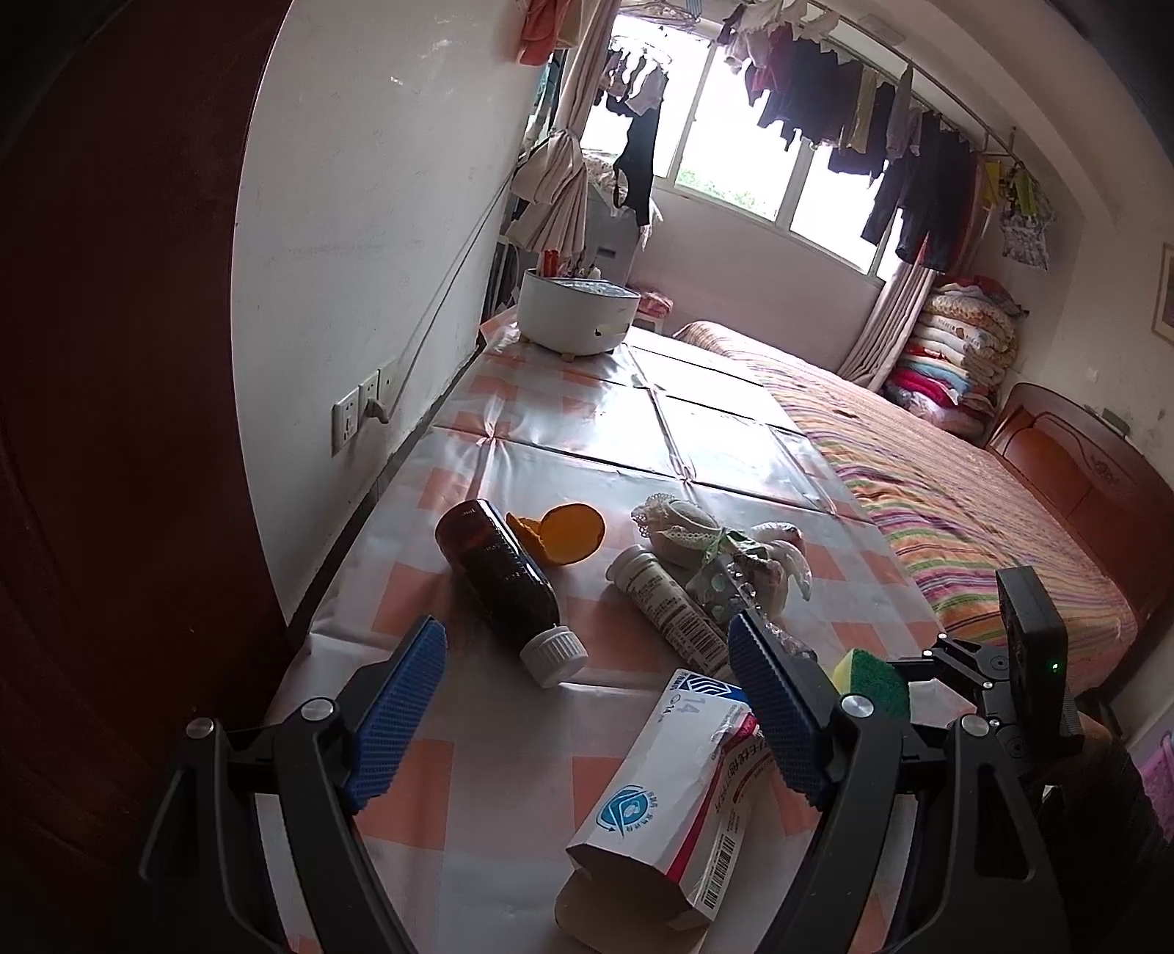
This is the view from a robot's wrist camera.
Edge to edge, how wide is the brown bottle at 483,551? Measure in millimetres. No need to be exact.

approx. 41 millimetres

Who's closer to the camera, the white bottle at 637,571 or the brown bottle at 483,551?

the brown bottle

